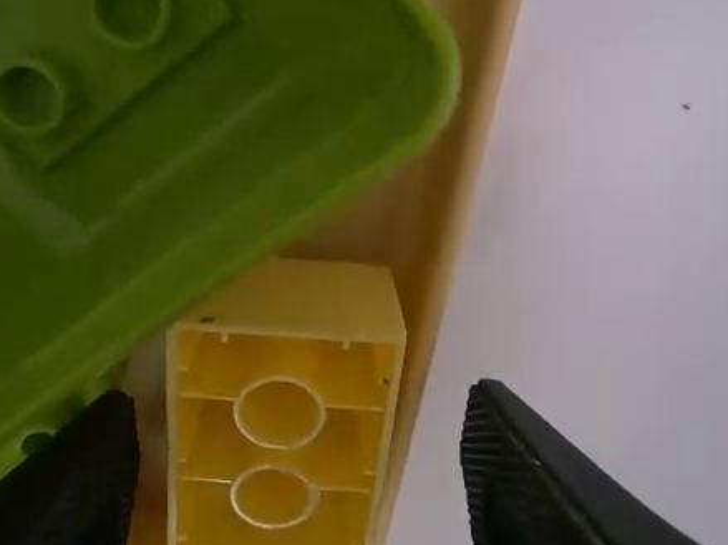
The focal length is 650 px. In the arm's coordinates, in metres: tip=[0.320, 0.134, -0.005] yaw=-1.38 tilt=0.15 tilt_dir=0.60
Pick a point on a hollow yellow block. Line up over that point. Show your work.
Hollow yellow block: pixel (287, 303)
Where the gripper would land: (296, 423)
Offset right in the picture ≈ -0.001 m
Offset up in the picture ≈ 0.019 m
Picture right, in the arm's axes = (cos(yaw), sin(yaw)) = (cos(-1.38), sin(-1.38)) = (0.190, -0.982)
Picture up, in the arm's axes = (-sin(yaw), cos(yaw)) = (0.982, 0.190)
Move = offset right * picture right + offset up * picture up = -0.001 * (0.190, -0.982) + 0.019 * (0.982, 0.190) = (0.018, 0.005) m
New position = tip + move = (0.320, 0.134) + (0.018, 0.005) = (0.338, 0.139) m
Distance to move = sqrt(0.018^2 + 0.005^2) = 0.019 m
Lined up already (within 0.02 m)? 0.019 < 0.02, so yes
